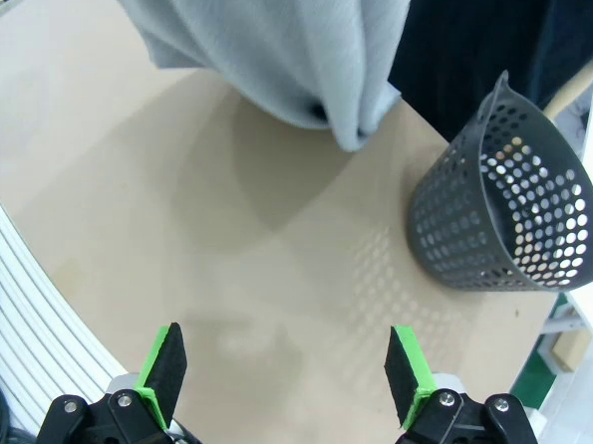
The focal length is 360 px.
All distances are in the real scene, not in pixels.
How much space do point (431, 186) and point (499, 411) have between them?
1.263 ft

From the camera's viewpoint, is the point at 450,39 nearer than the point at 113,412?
No

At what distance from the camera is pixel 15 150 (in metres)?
0.420

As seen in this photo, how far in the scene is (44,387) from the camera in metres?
0.454

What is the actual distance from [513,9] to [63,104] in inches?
26.76

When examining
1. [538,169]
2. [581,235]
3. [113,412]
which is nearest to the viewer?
[113,412]

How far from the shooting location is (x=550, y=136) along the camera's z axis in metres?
0.392

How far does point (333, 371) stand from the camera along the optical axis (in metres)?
0.431

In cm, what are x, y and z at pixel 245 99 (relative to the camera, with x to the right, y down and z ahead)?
(-7.6, -18.6, 51.9)

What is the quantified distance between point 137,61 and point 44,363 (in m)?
0.527

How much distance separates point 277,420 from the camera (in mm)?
399

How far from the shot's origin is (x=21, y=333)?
1.548 feet

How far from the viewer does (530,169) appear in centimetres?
44.5

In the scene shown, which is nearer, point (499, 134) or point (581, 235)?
point (581, 235)

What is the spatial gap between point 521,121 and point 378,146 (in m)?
0.223

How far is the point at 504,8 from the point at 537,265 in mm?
369

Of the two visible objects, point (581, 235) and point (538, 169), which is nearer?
point (581, 235)

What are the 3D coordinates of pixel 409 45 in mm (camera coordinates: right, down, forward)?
(189, -296, 534)

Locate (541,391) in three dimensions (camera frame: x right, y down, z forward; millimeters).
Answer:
(1175, 794, 1294)

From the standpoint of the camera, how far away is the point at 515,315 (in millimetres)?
513

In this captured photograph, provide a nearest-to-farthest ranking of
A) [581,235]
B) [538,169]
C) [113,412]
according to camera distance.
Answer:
[113,412] < [581,235] < [538,169]

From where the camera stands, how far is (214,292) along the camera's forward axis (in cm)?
42.9

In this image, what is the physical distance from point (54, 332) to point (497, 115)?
0.748 meters
